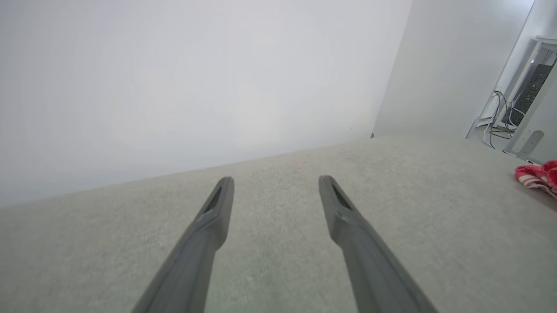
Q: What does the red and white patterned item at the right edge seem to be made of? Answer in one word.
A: Fabric
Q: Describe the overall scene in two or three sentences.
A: Two dark gripper fingers reach up from the bottom of the view over a mostly bare, greyish speckled surface. Plain pale walls rise behind it. On the right there are some cables and equipment in a light-coloured frame, with a red and white item lying nearby.
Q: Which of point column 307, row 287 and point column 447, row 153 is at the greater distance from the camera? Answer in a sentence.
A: It's point column 447, row 153.
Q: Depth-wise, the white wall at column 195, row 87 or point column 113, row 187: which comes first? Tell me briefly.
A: Looks like point column 113, row 187.
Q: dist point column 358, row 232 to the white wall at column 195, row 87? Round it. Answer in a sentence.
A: It comes to 16 in.
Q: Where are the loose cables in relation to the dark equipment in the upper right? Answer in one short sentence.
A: The cables hang beside the dark equipment, on its left.
